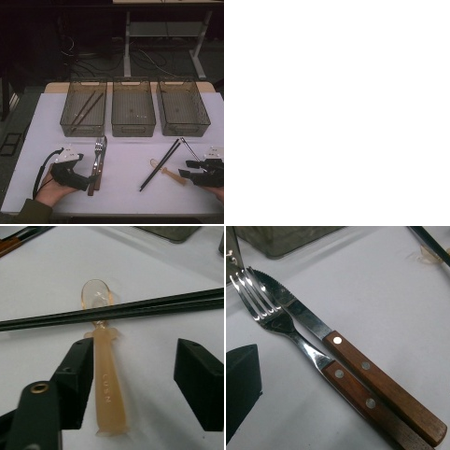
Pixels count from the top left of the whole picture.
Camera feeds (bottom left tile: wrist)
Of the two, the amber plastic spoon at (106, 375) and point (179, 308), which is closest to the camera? amber plastic spoon at (106, 375)
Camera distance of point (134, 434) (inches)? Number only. 5.0
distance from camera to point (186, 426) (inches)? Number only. 4.9
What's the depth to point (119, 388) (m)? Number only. 0.133
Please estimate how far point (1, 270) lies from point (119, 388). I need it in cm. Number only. 21.8
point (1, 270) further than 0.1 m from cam Yes
